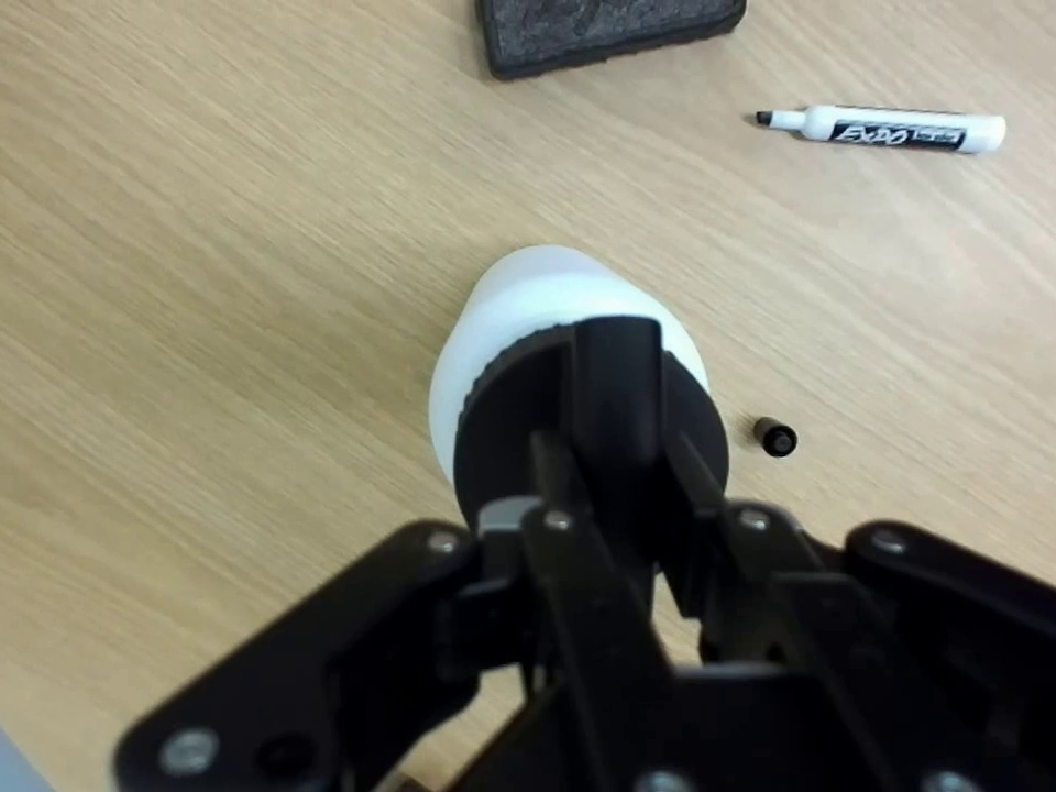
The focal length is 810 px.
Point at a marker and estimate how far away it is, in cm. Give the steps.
Pixel: (889, 130)
Edge pixels: (756, 117), (1004, 136)
Size in the image = √((1004 - 756)² + (136 - 117)²) = 249 px
Real size ≈ 11.9 cm
Depth = focal length · real size / size in the image = 810 · 11.9 / 249 = 38.7 cm
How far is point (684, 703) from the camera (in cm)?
8.3
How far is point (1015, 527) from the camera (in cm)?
45.7
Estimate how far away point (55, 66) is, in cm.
43.4
